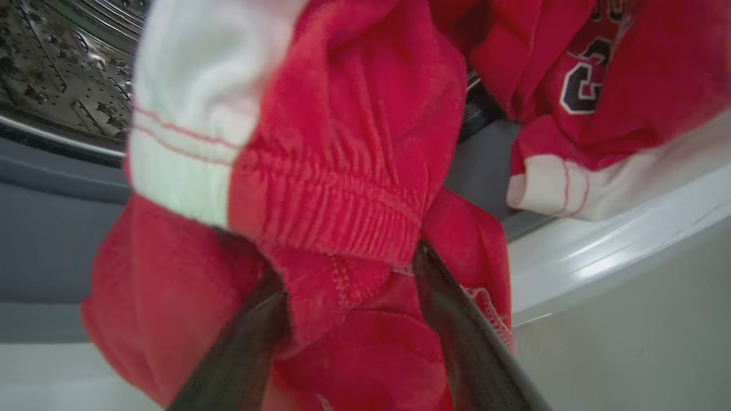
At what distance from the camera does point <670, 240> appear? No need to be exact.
Approximately 13 cm.
